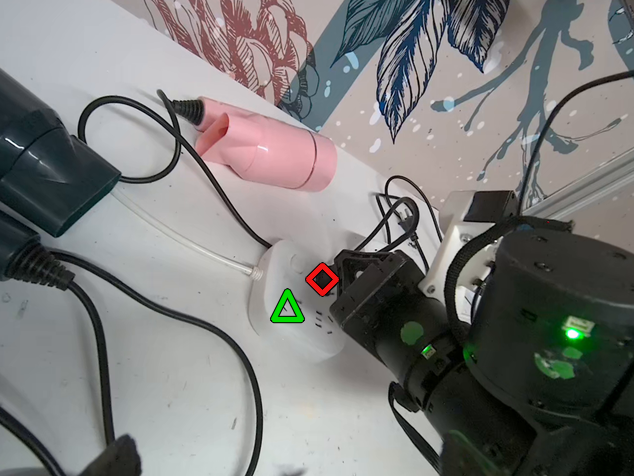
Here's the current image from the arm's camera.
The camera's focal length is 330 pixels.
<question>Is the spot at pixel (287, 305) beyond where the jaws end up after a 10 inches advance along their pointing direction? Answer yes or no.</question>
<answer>No.</answer>
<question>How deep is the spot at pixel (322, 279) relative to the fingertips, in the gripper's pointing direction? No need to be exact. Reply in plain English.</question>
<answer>9 inches more.</answer>
